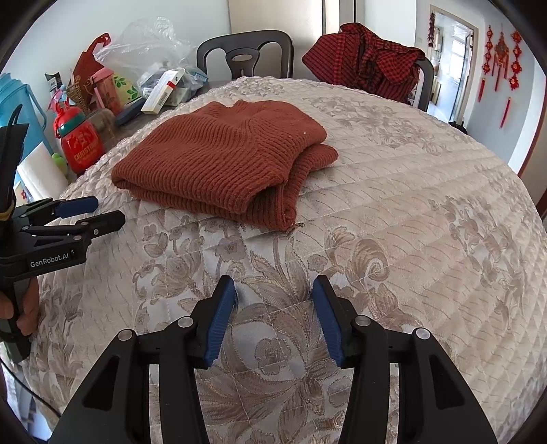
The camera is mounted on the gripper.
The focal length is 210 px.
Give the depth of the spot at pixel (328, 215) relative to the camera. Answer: around 15.8 cm
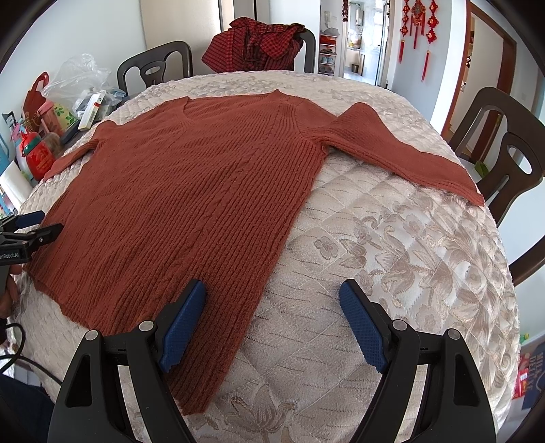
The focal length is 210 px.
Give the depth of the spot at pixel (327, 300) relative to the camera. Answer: around 11.4 cm
